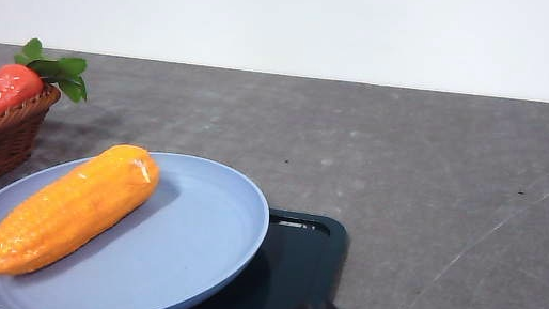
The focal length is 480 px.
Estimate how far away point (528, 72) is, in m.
0.673
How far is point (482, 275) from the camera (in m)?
0.346
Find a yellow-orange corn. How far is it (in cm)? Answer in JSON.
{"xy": [73, 209], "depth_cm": 31.3}
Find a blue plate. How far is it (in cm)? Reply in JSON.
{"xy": [188, 255], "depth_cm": 33.7}
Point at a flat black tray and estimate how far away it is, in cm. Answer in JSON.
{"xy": [284, 287], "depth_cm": 32.0}
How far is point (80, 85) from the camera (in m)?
0.466
